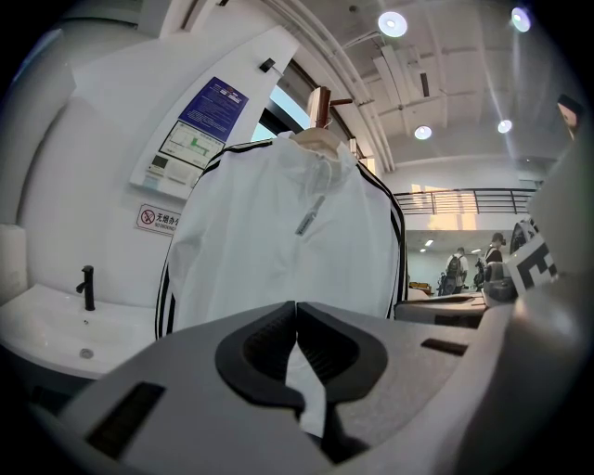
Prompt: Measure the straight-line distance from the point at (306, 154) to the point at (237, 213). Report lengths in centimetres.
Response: My estimate is 16.5 centimeters.

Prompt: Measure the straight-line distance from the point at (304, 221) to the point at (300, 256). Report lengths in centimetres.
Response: My estimate is 6.1 centimeters.

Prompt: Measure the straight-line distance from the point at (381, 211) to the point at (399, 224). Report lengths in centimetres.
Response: My estimate is 6.2 centimeters.

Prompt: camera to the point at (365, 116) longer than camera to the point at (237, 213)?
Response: Yes.

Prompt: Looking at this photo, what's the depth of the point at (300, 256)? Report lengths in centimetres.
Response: The camera is 22.6 centimeters from the point at (300, 256).

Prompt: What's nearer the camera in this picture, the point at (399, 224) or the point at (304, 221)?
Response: That's the point at (304, 221).

